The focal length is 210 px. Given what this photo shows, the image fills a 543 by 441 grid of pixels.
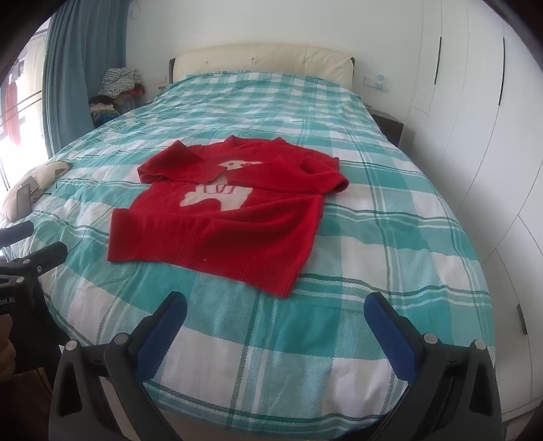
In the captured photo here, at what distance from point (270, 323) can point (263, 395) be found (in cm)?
8.1

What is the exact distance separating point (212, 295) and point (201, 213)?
146 millimetres

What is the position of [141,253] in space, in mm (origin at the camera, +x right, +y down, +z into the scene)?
(-186, 28, 251)

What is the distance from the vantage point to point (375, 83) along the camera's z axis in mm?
1385

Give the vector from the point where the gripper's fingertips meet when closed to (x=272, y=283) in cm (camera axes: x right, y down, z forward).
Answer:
(-0.3, 2.0, 10.7)

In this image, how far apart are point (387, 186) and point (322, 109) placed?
884 mm

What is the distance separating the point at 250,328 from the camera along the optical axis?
208mm

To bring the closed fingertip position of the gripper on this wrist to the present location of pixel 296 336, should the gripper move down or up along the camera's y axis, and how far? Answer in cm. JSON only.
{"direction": "down", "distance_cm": 7.3}

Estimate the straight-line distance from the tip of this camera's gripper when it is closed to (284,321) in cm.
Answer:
10.3

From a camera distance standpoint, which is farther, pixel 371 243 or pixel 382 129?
pixel 382 129

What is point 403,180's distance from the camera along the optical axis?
16.26 inches

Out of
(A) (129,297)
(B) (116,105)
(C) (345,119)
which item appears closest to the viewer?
(A) (129,297)

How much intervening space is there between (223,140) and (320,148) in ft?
0.936

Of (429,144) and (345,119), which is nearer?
(345,119)

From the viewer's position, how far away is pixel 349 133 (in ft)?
2.157

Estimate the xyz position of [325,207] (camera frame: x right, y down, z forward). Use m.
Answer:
(0.095, -0.048, 0.367)

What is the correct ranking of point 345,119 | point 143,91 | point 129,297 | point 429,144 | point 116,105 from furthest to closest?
1. point 143,91
2. point 116,105
3. point 429,144
4. point 345,119
5. point 129,297

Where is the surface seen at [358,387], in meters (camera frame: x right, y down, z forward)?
(0.089, 0.162, 0.162)

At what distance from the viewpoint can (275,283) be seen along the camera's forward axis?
23.5cm

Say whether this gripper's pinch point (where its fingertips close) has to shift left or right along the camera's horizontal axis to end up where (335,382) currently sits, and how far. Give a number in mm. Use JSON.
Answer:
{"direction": "right", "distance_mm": 63}

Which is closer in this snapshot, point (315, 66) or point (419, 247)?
point (419, 247)

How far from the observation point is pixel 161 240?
260 mm

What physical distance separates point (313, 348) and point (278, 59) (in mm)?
1874

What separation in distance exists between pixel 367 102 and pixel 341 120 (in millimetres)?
1147

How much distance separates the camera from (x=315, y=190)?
37.4cm

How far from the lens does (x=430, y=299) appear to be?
21.8 cm

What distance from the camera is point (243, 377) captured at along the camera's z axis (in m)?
0.175
